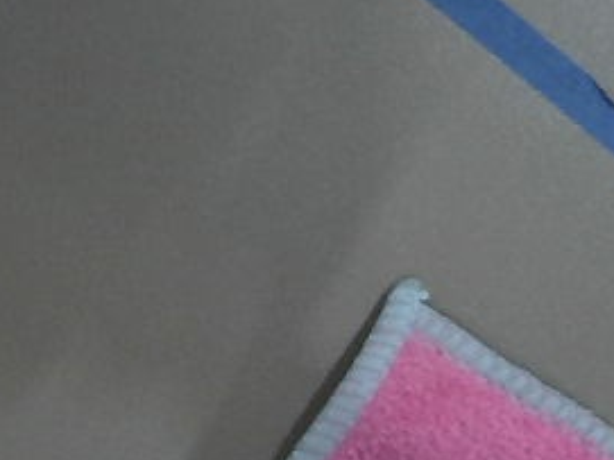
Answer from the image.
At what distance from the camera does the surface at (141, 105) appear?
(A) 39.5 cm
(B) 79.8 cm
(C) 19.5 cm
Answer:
(C) 19.5 cm
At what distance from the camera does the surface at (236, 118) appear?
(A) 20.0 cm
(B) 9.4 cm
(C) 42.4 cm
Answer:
(A) 20.0 cm
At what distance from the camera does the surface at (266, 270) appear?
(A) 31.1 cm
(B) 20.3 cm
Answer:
(B) 20.3 cm
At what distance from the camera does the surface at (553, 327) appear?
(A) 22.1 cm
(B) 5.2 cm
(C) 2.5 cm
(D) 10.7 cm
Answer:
(A) 22.1 cm
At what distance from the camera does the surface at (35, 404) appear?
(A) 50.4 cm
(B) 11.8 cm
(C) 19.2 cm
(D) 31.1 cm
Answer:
(C) 19.2 cm
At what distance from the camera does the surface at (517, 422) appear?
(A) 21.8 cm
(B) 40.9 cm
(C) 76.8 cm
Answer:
(A) 21.8 cm
